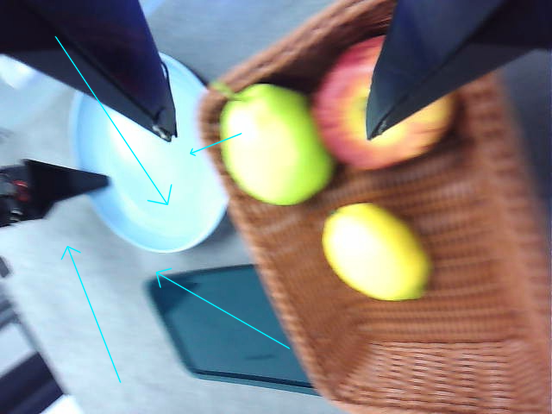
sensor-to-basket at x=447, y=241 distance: 28.5 centimeters
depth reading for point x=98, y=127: 45.2 centimeters
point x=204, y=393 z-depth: 57.8 centimeters
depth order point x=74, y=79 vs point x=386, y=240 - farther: point x=386, y=240
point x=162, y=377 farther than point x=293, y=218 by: 30.2 centimeters
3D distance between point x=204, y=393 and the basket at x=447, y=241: 44.6 centimeters
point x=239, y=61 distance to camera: 32.4 centimeters
